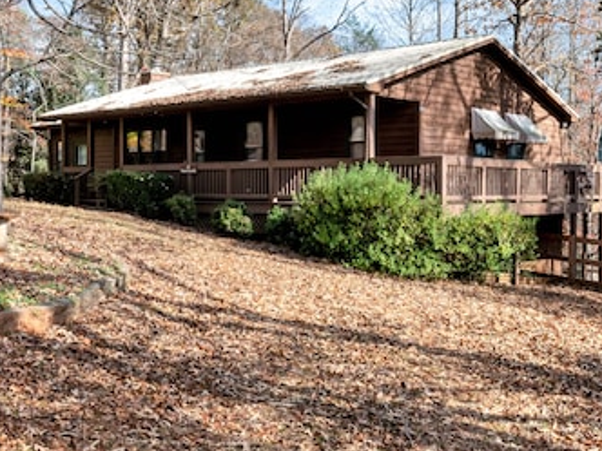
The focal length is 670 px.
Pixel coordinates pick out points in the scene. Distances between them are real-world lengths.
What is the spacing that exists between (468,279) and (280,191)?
511 centimetres

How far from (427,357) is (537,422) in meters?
1.74

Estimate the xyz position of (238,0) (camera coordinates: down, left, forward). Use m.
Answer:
(-10.87, 3.00, 32.18)

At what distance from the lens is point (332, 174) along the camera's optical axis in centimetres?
1393

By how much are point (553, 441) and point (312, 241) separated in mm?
8524

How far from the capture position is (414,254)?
1284cm

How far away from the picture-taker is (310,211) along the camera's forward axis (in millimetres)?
13755

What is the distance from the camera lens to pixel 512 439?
18.3 feet

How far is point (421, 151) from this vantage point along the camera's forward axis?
16877 mm

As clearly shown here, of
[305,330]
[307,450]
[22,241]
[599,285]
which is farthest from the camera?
[599,285]

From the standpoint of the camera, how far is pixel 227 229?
16.1 meters

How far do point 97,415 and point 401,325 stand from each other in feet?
15.2

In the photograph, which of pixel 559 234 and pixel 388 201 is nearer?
pixel 388 201

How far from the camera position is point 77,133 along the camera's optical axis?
26250 millimetres

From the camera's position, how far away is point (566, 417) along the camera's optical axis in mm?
6142

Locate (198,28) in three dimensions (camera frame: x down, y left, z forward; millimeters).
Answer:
(-10984, 5643, 37184)

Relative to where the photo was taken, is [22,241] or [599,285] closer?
[22,241]

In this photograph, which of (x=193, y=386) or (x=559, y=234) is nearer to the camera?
(x=193, y=386)

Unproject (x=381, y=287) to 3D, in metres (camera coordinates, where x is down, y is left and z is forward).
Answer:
(1.02, -1.36, 11.26)

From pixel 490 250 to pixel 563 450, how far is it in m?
7.96

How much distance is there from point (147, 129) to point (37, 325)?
17.2 metres

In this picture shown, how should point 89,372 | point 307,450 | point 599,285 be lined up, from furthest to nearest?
point 599,285
point 89,372
point 307,450

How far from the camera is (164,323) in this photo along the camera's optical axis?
303 inches
